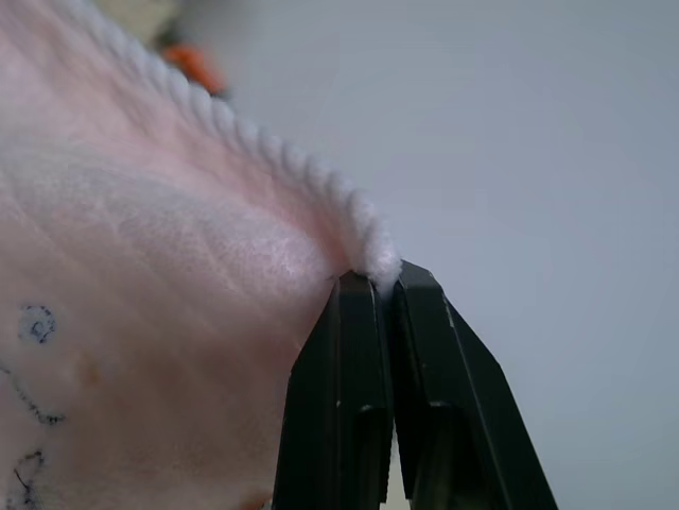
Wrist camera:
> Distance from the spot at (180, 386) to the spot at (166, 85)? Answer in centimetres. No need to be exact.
8
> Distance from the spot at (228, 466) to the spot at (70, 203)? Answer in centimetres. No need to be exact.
8
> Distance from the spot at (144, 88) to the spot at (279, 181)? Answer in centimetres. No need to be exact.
4
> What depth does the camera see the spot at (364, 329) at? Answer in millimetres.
70
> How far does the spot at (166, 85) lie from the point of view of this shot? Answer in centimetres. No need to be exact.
11
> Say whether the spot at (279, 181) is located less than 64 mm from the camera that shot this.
Nope.
